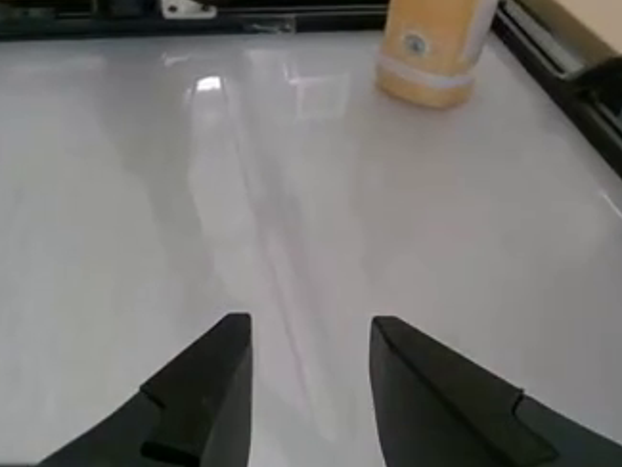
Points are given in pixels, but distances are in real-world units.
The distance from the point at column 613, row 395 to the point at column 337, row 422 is 15 cm.
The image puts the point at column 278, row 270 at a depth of 39 cm.
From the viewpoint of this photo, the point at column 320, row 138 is 50 cm away.
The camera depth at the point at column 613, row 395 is 35 cm.
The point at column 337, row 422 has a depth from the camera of 32 cm.
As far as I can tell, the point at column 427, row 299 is 39 cm from the camera.
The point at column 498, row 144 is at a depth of 52 cm.
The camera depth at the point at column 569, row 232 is 45 cm.
